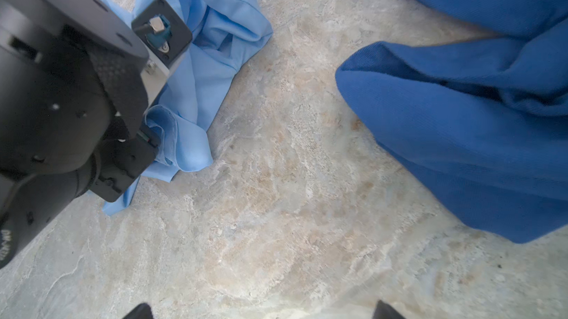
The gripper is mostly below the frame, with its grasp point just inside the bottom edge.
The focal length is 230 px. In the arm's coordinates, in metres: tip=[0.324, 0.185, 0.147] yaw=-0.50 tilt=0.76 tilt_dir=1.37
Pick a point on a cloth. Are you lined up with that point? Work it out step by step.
Cloth: at (207, 46)
Going straight down, the gripper lands at: (303, 276)
Gap right in the picture ≈ -0.092 m
Gap up in the picture ≈ 0.230 m
Picture right, in the arm's axes = (cos(yaw), sin(yaw)) = (cos(-0.50), sin(-0.50)) = (0.878, -0.479)
Picture up, in the arm's axes = (-sin(yaw), cos(yaw)) = (0.479, 0.878)
Move = gap right · picture right + gap up · picture up = -0.092 · (0.878, -0.479) + 0.230 · (0.479, 0.878) = (0.029, 0.246) m
Goal = tip + move = (0.324, 0.185) + (0.029, 0.246) = (0.353, 0.431) m
Length of the move = √(0.029² + 0.246²) = 0.248 m
Lined up (within 0.02 m)? 0.248 ≥ 0.02, so no
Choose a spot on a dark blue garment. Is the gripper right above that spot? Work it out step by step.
Dark blue garment: at (489, 137)
Going straight down, the gripper lands at: (303, 276)
Gap right in the picture ≈ 0.129 m
Gap up in the picture ≈ 0.087 m
Picture right, in the arm's axes = (cos(yaw), sin(yaw)) = (cos(-0.50), sin(-0.50)) = (0.878, -0.479)
Picture up, in the arm's axes = (-sin(yaw), cos(yaw)) = (0.479, 0.878)
Move = gap right · picture right + gap up · picture up = 0.129 · (0.878, -0.479) + 0.087 · (0.479, 0.878) = (0.155, 0.015) m
Goal = tip + move = (0.324, 0.185) + (0.155, 0.015) = (0.479, 0.200) m
Length of the move = √(0.155² + 0.015²) = 0.156 m
Lined up (within 0.02 m)? 0.156 ≥ 0.02, so no
